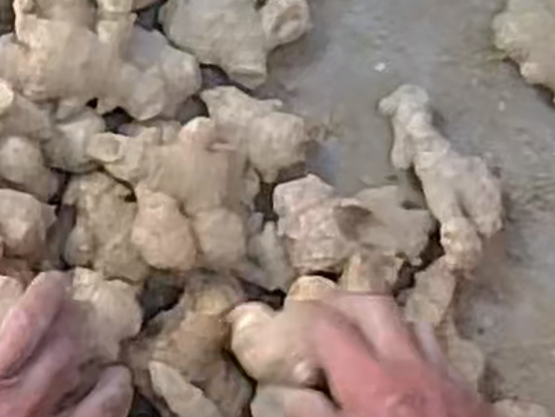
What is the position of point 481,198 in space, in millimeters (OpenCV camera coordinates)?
(122, -7, 609)

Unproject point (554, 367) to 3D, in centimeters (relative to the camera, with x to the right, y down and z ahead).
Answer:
(16.9, 9.8, 63.6)

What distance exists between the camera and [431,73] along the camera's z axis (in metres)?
0.65

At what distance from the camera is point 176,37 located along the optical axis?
0.59 m

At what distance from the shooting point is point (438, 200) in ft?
1.99

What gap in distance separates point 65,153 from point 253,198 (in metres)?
0.12

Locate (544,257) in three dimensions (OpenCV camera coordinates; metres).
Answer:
(0.167, 0.030, 0.642)

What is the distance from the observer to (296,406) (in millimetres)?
500

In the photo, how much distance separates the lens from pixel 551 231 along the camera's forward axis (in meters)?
0.64

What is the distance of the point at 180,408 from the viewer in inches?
20.85

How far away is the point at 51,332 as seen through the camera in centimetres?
46.0

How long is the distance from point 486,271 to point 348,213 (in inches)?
4.31

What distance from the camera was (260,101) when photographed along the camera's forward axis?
1.971 ft

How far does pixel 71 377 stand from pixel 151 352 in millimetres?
52

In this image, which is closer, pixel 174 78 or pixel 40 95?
pixel 40 95

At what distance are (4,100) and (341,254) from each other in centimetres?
21.4

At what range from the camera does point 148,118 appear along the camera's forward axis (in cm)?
57.8

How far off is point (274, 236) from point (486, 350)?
0.500ft

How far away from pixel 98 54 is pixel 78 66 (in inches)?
0.56
